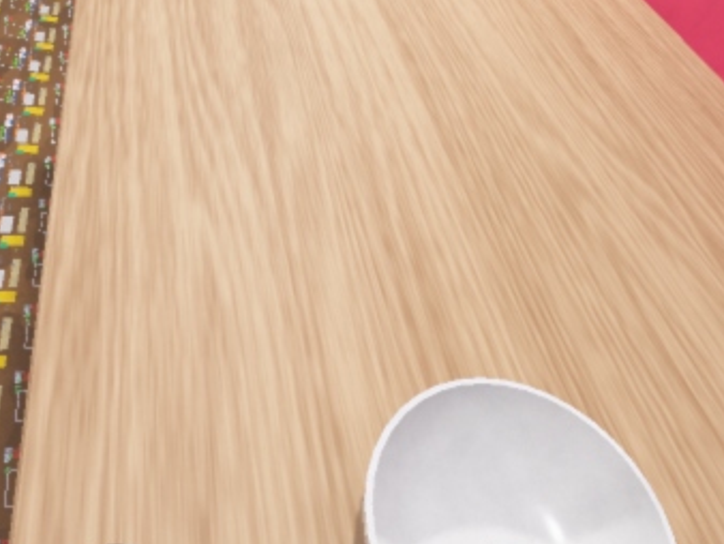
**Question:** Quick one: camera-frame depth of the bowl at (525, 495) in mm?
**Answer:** 285 mm

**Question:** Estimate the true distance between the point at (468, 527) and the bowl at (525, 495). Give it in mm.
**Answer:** 40 mm

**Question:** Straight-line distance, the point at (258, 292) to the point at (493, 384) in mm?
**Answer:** 152 mm

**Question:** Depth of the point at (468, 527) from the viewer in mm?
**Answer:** 266 mm

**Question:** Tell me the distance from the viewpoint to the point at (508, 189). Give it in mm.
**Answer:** 495 mm

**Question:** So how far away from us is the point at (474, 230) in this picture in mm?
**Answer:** 444 mm

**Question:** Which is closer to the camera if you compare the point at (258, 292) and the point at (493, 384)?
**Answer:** The point at (493, 384)

